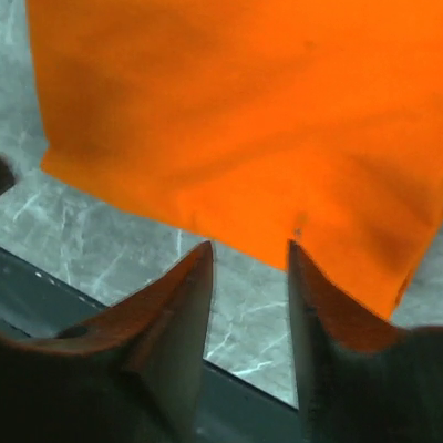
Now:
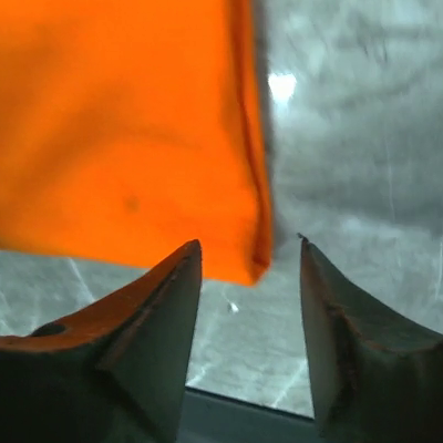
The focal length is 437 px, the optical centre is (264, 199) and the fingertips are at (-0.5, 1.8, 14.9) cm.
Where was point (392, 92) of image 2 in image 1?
out of view
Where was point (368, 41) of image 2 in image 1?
out of view
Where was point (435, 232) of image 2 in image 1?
out of view
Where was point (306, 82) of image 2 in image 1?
out of view
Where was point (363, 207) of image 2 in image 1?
out of view
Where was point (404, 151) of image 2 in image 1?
out of view
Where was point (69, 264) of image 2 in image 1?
[175, 237]
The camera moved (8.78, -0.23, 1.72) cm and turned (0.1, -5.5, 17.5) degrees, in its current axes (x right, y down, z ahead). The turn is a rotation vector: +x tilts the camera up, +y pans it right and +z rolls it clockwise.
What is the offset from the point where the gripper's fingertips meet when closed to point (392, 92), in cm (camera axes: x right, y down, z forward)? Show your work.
Same point in image 1: out of view, so can't triangulate
Estimated depth: about 14.2 cm
Right of the camera = (x - centre x) * depth / focal length = (392 - 264) * 14.2 / 437 = 4.2 cm
Down from the camera = (y - centre y) * depth / focal length = (92 - 199) * 14.2 / 437 = -3.5 cm
Offset = (right, down, depth) - fingertips = (4.2, -3.5, 14.2) - (-0.5, 1.8, 14.9) = (4.7, -5.3, -0.7) cm
Would the fingertips close on that exact spot? no
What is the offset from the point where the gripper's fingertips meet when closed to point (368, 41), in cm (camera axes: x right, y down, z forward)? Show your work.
Same point in image 1: out of view, so can't triangulate
Estimated depth: about 13.7 cm
Right of the camera = (x - centre x) * depth / focal length = (368 - 264) * 13.7 / 437 = 3.3 cm
Down from the camera = (y - centre y) * depth / focal length = (41 - 199) * 13.7 / 437 = -5.0 cm
Offset = (right, down, depth) - fingertips = (3.3, -5.0, 13.7) - (-0.5, 1.8, 14.9) = (3.8, -6.8, -1.2) cm
Would the fingertips close on that exact spot? no
